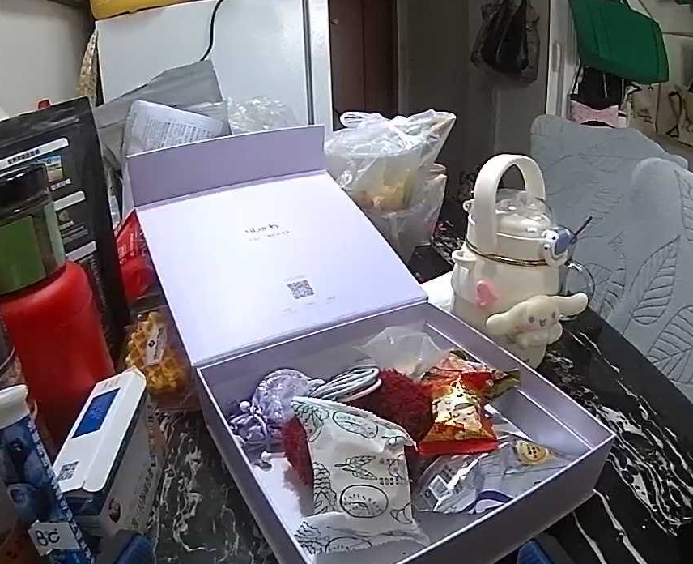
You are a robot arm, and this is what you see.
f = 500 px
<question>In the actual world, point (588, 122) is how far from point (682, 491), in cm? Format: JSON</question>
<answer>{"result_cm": 185.7}</answer>
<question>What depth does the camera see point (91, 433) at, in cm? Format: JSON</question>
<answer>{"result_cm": 26.7}</answer>
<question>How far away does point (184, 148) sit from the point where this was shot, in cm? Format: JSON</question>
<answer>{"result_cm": 49.2}</answer>
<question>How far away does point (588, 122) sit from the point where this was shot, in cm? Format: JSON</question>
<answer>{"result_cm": 180.1}</answer>
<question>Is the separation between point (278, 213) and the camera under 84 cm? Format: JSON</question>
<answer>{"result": true}</answer>
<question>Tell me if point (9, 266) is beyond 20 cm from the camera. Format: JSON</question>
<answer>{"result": true}</answer>
